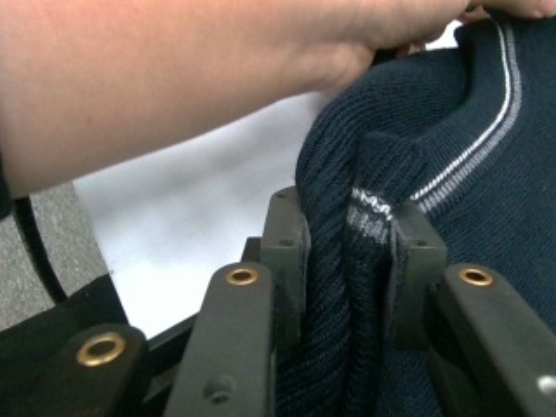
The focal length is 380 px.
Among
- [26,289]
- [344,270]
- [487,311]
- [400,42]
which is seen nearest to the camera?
[487,311]

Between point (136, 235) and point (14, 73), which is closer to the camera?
point (14, 73)

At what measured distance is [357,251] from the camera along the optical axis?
9.3cm

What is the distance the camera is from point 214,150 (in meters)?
0.20

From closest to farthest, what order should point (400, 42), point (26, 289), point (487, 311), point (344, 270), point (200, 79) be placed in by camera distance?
point (487, 311) < point (344, 270) < point (200, 79) < point (400, 42) < point (26, 289)

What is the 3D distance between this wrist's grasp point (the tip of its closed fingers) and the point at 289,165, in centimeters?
8.7

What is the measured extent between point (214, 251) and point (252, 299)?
0.323ft

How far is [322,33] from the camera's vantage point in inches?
5.12

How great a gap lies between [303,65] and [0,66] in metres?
0.09

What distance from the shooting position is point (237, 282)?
7.4cm

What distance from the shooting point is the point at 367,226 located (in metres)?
0.09

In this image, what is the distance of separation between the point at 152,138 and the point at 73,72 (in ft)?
0.10

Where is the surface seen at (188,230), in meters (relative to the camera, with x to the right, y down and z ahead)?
(-0.039, 0.010, 0.170)

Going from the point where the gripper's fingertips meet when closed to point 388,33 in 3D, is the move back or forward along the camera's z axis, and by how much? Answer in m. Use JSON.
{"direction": "forward", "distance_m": 0.031}

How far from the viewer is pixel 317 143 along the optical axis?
0.10m

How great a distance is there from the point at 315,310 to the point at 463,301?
0.04 metres

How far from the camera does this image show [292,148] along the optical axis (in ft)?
0.65

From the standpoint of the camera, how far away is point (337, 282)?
92 mm

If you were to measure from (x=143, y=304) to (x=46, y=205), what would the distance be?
0.97 m

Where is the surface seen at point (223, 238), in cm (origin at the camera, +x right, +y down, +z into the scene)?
(-2.4, 1.3, 16.8)

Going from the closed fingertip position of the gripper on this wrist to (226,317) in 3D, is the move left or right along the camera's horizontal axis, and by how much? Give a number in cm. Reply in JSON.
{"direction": "left", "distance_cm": 2.6}

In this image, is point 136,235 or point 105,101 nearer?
point 105,101

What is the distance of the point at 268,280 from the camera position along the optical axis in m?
0.07

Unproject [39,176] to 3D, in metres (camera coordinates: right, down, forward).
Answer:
(-0.069, -0.009, 0.115)

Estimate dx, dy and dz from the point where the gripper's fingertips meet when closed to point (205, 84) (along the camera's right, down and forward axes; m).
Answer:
(-0.040, -0.048, 0.010)

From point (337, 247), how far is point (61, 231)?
991 millimetres
